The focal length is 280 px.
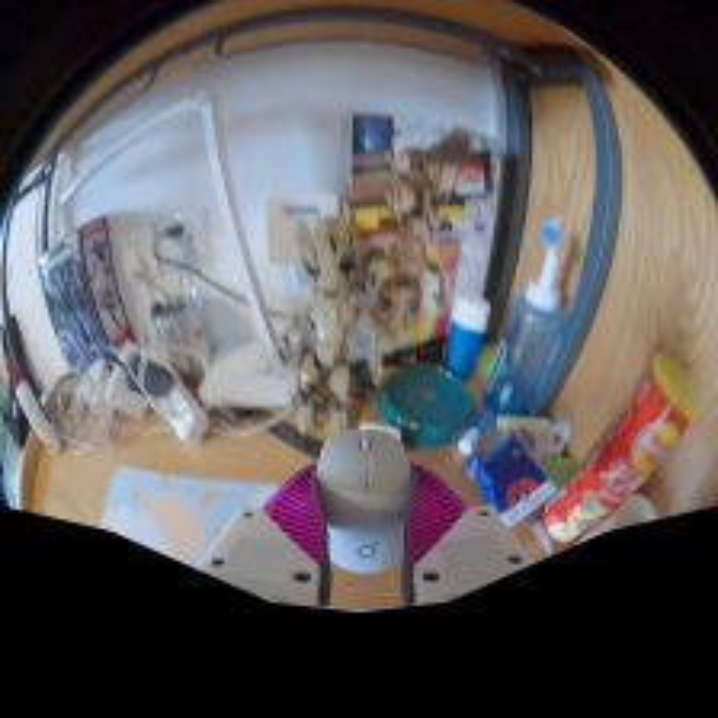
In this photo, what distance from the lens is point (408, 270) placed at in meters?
0.337

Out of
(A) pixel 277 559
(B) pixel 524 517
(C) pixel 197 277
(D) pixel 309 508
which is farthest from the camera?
(C) pixel 197 277

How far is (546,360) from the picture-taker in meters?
0.282

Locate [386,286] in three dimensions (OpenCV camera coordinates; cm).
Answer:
(3.4, -9.0, 34.7)

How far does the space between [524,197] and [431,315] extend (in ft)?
0.766

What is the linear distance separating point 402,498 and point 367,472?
0.83 inches

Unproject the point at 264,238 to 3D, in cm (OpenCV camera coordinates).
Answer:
(-13.3, -16.7, 35.1)

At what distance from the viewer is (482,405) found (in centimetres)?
35.7

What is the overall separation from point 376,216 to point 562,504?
0.368 meters

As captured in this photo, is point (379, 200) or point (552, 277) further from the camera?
point (379, 200)

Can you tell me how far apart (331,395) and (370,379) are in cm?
8.8

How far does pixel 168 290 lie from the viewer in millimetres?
365

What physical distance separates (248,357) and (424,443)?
28.1 centimetres

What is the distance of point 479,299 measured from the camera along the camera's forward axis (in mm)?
330

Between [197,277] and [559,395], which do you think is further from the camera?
[197,277]

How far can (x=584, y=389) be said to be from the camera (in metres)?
0.250

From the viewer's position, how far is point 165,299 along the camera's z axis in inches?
14.65

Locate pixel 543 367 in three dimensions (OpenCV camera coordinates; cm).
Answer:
(22.3, 1.1, 28.8)

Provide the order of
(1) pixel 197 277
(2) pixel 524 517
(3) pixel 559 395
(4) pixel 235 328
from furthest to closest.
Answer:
(4) pixel 235 328
(1) pixel 197 277
(3) pixel 559 395
(2) pixel 524 517

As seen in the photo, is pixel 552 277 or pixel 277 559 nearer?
pixel 277 559

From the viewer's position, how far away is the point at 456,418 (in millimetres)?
307

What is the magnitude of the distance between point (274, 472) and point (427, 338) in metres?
0.276

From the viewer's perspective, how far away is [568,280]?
26.5 centimetres
